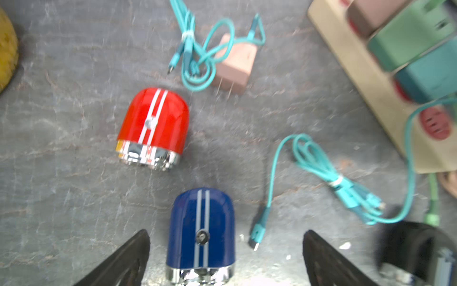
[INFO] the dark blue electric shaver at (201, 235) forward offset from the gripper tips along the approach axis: 20 millimeters
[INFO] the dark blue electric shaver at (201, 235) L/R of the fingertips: left
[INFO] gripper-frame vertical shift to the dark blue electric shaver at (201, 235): down: 27 millimeters
